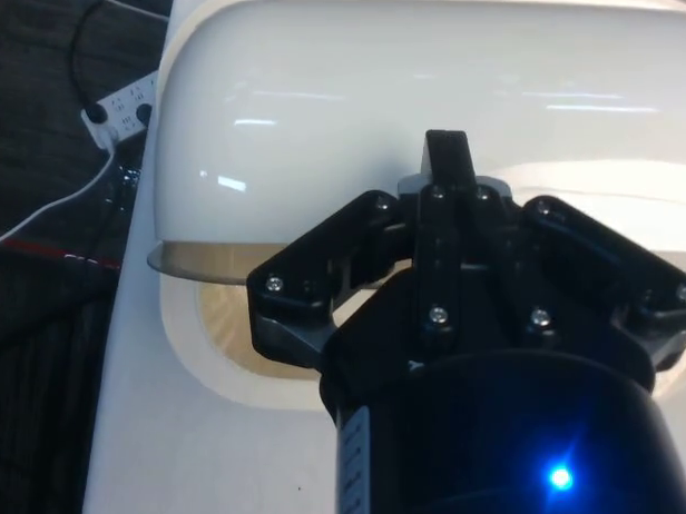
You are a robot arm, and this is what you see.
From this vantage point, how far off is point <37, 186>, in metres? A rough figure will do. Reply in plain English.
The camera is separated from point <37, 186> by 1.4 m.
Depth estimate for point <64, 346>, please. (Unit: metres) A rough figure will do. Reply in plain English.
In camera coordinates, point <64, 346> has a depth of 1.4 m.
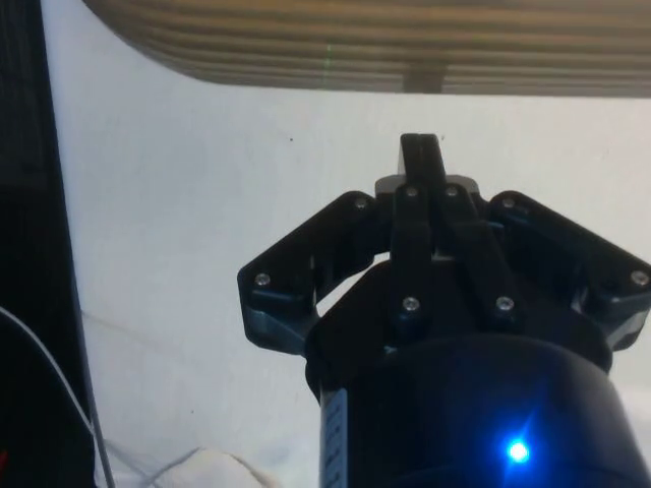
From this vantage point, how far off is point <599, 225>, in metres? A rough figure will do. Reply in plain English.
The camera is separated from point <599, 225> by 0.5 m.
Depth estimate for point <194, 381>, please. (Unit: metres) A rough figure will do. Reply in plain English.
In camera coordinates, point <194, 381> has a depth of 0.7 m.
